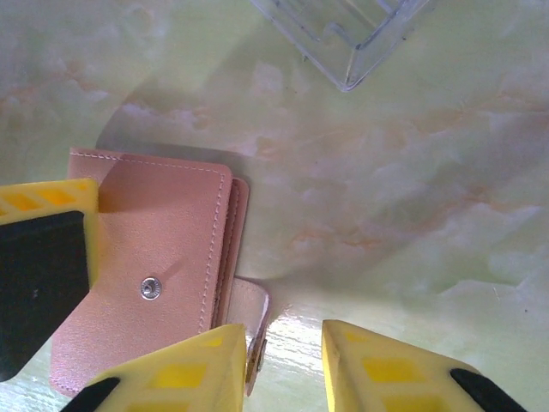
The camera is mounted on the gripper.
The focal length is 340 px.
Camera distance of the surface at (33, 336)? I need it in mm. 105 mm
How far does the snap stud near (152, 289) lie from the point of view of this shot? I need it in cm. 14 cm
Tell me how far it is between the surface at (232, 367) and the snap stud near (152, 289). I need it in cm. 8 cm
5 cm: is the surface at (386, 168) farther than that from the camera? yes
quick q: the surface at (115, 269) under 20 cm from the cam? yes
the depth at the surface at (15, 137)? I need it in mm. 159 mm
